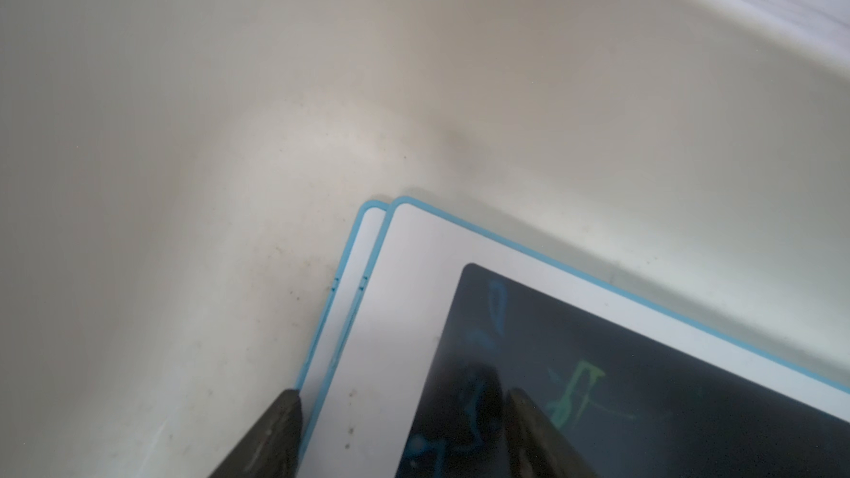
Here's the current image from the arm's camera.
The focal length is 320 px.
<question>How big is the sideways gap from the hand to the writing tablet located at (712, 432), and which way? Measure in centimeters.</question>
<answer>10.2 centimeters to the right</answer>
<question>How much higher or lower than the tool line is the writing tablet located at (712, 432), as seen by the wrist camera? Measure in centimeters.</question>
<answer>1.8 centimeters down</answer>
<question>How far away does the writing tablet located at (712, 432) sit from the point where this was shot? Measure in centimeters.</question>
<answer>about 10.7 centimeters</answer>
